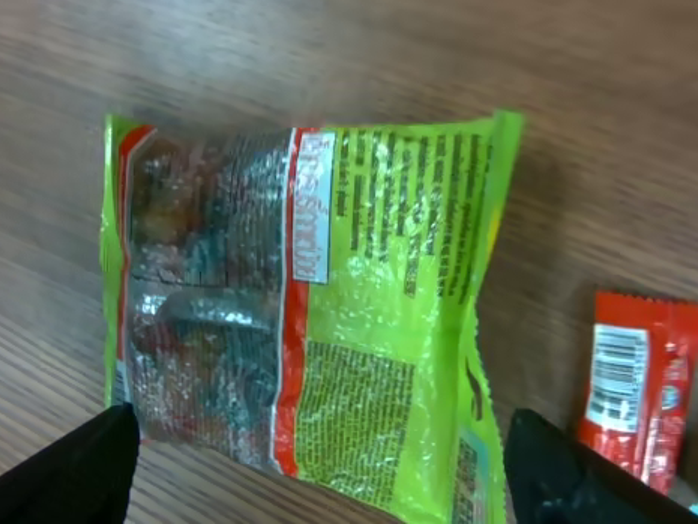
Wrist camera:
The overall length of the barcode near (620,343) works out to 1.3 inches.
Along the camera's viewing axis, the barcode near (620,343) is 6.0 inches out.
